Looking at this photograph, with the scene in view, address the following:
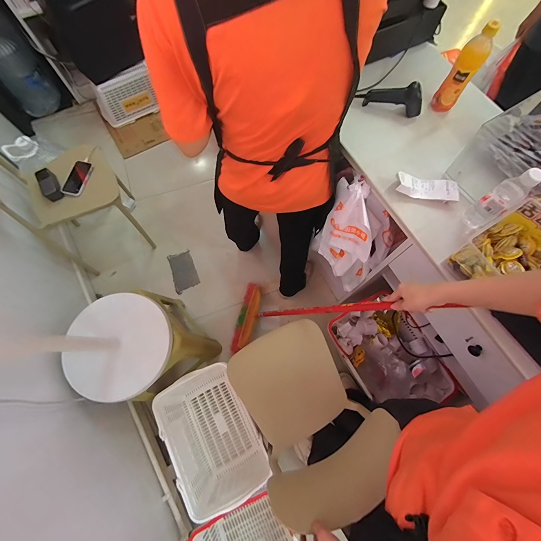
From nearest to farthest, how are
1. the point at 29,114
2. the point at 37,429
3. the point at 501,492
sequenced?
the point at 501,492 < the point at 37,429 < the point at 29,114

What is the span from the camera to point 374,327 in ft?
3.460

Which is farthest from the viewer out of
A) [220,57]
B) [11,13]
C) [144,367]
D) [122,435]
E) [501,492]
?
[11,13]

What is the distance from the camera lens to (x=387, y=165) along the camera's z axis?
2.303 ft

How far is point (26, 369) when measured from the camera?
0.656 m

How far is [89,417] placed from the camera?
0.823 m

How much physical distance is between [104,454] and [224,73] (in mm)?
1029

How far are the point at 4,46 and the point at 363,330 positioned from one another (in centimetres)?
220.1

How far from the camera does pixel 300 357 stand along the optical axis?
900 mm

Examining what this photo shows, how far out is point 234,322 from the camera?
4.165ft

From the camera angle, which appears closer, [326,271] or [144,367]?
[144,367]

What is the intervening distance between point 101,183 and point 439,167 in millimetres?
1217

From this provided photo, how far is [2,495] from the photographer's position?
484mm

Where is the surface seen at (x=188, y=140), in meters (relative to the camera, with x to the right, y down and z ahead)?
(-0.163, -0.260, 0.536)

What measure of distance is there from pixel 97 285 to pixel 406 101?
1.445 m

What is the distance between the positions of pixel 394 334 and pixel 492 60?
117.3cm

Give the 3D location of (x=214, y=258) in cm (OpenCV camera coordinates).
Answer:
(-28.6, -6.1, 137.2)

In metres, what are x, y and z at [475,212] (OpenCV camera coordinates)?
(0.476, -0.135, 0.623)

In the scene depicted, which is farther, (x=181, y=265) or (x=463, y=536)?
(x=181, y=265)

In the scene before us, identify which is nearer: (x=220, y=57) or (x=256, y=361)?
(x=220, y=57)

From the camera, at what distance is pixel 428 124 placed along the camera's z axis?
2.474ft

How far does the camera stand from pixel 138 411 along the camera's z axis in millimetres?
1090

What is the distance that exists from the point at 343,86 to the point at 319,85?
5.2 cm
